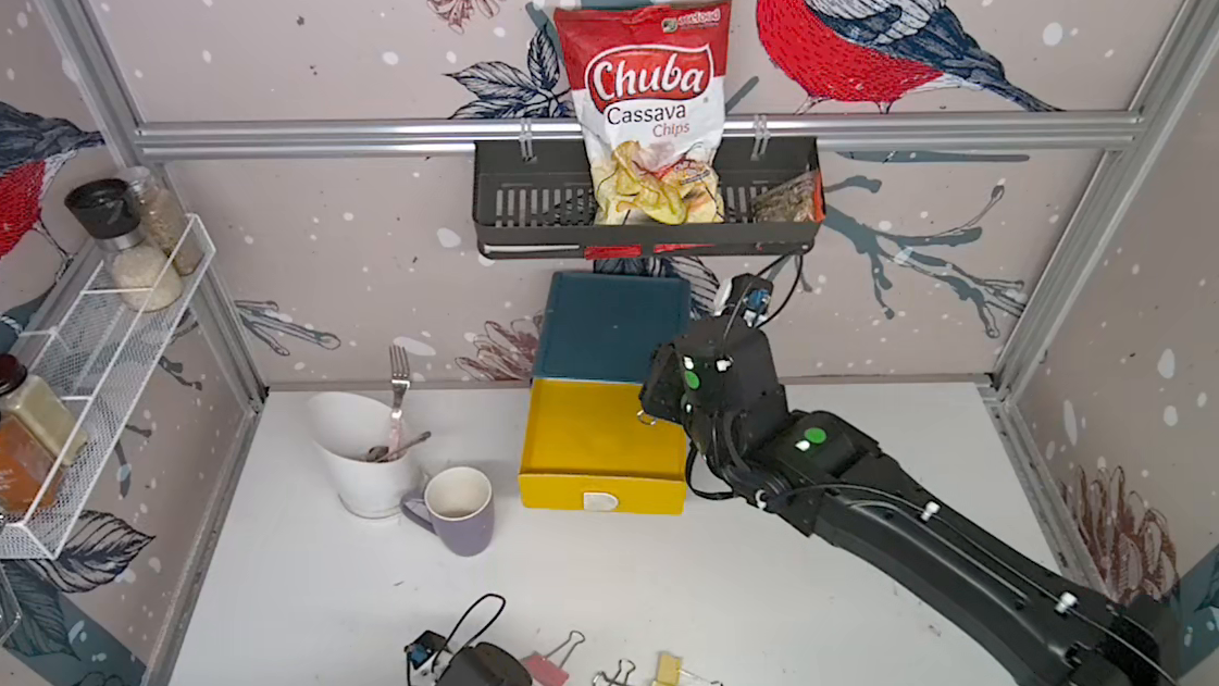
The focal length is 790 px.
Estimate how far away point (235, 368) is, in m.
1.21
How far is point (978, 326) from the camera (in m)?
1.23
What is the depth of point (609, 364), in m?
0.94
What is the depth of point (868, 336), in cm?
122.9
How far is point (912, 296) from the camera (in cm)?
118.4
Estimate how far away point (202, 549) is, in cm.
111.2
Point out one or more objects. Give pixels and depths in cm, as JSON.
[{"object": "black lid spice jar", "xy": [144, 276], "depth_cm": 84.2}, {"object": "white utensil cup", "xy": [352, 433], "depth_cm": 105.3}, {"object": "small clear spice jar", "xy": [166, 227], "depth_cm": 86.9}, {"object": "metal fork", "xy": [399, 361], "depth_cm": 104.0}, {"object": "purple mug", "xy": [458, 501], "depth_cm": 101.5}, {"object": "white wire spice shelf", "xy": [108, 321], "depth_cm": 86.5}]
